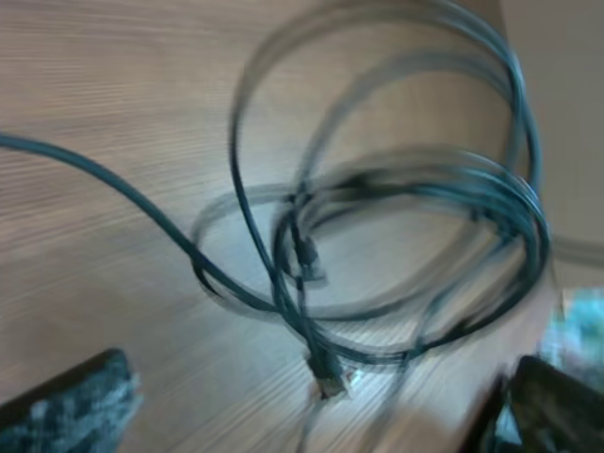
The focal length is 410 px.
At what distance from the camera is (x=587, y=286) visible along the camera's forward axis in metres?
0.835

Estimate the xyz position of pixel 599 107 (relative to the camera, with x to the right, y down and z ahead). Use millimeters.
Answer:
(549, -219, 716)

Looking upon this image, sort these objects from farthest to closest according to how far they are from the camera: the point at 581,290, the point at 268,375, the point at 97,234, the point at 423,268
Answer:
the point at 581,290 > the point at 423,268 > the point at 268,375 > the point at 97,234

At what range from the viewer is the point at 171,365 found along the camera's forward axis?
0.230 meters

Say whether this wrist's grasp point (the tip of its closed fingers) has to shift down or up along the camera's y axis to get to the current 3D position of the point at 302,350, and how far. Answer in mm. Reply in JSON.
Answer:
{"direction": "down", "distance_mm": 57}

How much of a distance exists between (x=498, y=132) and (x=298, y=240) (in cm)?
52.4

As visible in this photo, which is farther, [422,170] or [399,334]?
[422,170]

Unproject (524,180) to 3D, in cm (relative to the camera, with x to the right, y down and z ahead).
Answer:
(42.3, -8.7, 75.1)

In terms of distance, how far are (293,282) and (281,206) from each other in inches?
2.22

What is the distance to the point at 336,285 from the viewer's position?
0.335 metres

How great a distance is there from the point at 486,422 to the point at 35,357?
51.8 cm

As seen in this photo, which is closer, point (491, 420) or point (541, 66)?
point (491, 420)

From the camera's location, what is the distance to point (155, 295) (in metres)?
0.229

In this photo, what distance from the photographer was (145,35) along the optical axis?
244 mm

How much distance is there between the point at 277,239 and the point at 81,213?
0.422 feet

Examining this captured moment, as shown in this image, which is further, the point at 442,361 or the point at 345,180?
the point at 442,361

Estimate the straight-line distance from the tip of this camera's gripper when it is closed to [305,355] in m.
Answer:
0.215

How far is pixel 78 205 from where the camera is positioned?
0.207 m

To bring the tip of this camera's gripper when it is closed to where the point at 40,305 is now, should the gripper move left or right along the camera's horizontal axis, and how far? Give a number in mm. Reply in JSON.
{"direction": "left", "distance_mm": 123}

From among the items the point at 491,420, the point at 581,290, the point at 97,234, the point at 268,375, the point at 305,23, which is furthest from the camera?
the point at 581,290

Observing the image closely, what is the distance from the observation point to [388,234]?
15.70 inches

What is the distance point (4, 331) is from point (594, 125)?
0.902 m

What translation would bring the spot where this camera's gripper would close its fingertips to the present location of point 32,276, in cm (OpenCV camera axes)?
(-12.6, -1.1, 9.5)

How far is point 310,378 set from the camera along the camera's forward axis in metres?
0.301

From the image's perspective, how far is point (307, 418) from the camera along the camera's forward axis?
0.295 m

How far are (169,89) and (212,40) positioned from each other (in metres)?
0.054

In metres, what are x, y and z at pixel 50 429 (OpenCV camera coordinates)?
(-0.042, 0.034, 0.070)
